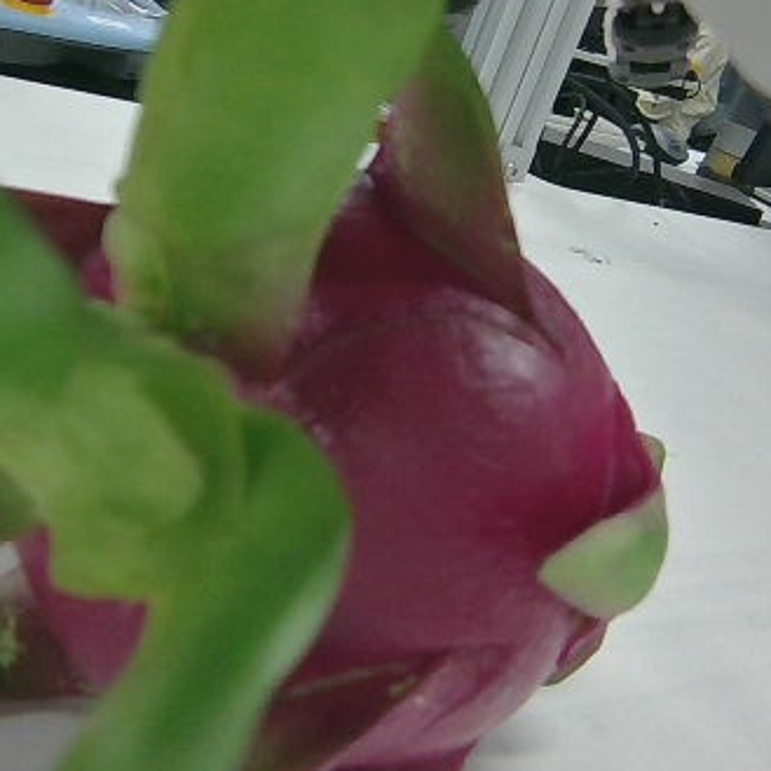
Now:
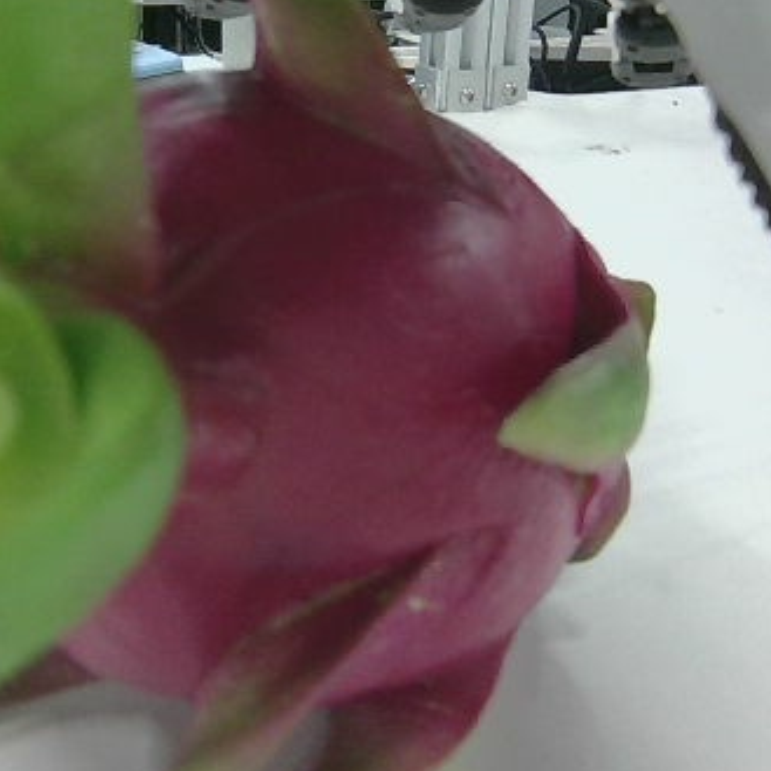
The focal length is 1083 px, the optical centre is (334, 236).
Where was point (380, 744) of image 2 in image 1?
out of view
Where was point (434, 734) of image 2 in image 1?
out of view
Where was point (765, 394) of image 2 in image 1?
[707, 552]
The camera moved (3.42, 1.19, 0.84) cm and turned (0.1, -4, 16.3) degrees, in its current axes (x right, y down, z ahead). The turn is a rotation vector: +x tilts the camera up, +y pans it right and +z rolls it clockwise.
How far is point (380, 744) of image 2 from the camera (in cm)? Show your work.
Match in image 1: out of view, so can't triangulate
Depth ≈ 15.3 cm
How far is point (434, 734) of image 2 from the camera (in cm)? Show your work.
Match in image 1: out of view, so can't triangulate
Depth ≈ 15.4 cm
